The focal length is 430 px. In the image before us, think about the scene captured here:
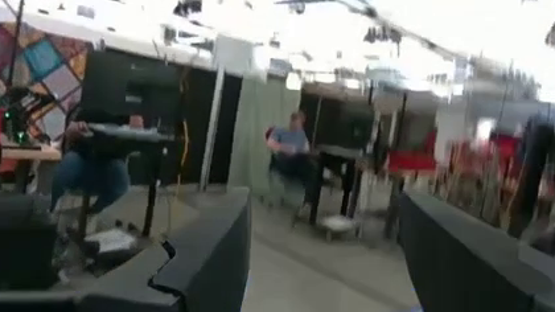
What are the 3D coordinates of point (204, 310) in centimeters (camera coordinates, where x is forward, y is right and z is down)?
(6.8, -1.1, 2.4)

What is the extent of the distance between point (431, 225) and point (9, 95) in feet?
11.38

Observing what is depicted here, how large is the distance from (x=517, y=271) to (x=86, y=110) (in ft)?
11.06

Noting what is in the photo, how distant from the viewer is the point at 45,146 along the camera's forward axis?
2.82m

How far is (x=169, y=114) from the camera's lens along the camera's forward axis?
341.3cm

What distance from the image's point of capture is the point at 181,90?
11.272 feet

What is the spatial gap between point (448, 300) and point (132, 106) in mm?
3443

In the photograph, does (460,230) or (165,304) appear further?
(460,230)

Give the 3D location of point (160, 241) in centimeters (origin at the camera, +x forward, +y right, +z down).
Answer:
(364.0, -97.4, 70.7)

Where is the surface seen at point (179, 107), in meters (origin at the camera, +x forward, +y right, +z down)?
(3.436, -0.787, -0.389)

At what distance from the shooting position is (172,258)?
7.0 cm

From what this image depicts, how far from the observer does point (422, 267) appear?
0.304 ft

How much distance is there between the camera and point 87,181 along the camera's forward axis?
326.9 cm

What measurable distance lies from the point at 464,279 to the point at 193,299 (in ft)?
0.15

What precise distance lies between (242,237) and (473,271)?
45 mm

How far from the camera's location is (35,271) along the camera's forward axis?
7.997 ft

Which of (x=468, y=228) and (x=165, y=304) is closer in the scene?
(x=165, y=304)

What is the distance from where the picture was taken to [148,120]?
11.035ft

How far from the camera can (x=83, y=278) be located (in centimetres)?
296.3

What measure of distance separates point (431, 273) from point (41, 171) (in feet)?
10.11
